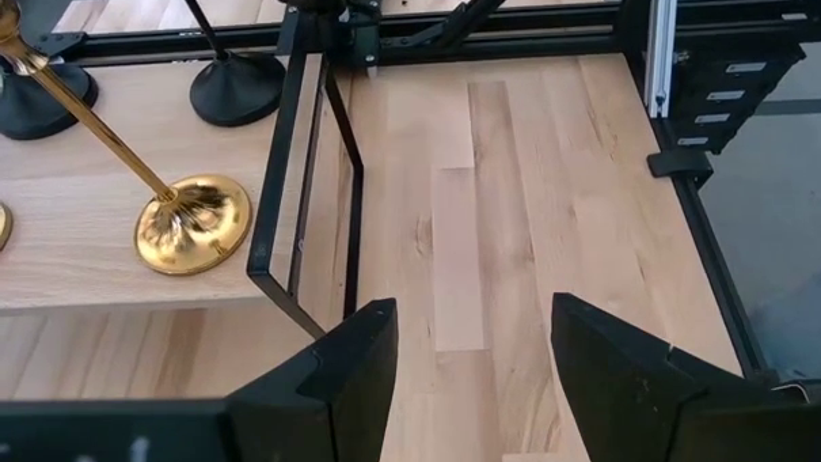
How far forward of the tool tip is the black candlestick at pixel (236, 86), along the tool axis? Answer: 219 mm
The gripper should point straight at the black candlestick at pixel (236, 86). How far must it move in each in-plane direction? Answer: Left: 148 mm, up: 52 mm
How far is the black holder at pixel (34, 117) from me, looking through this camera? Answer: 296 mm
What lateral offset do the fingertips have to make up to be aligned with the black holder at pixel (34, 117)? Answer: Left: 285 mm
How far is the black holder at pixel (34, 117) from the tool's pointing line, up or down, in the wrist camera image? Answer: Up: 32 mm
